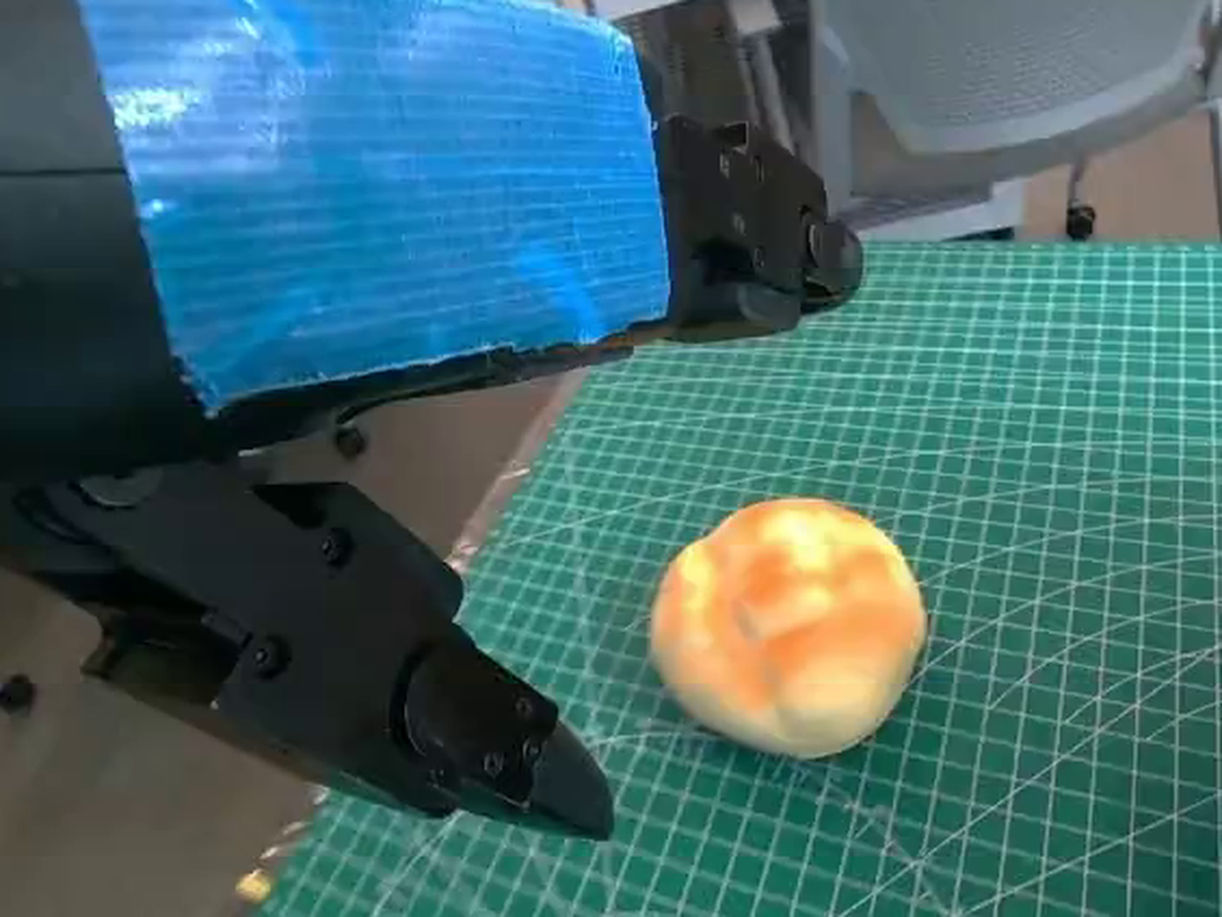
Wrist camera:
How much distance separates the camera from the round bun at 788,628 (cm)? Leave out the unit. 22.3
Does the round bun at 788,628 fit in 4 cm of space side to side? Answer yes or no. no
